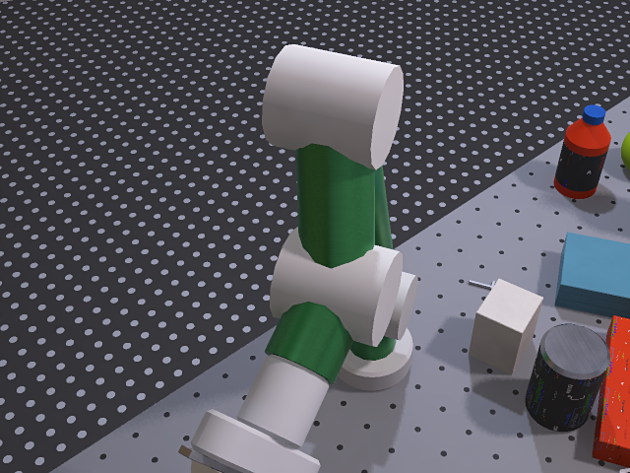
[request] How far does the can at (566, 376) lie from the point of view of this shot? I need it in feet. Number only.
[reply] 2.7
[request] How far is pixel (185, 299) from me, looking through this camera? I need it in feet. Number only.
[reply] 6.7
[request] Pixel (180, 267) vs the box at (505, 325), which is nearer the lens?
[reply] box at (505, 325)
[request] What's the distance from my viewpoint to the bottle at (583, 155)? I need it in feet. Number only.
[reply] 3.6
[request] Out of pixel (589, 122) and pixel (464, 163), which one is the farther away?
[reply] pixel (464, 163)
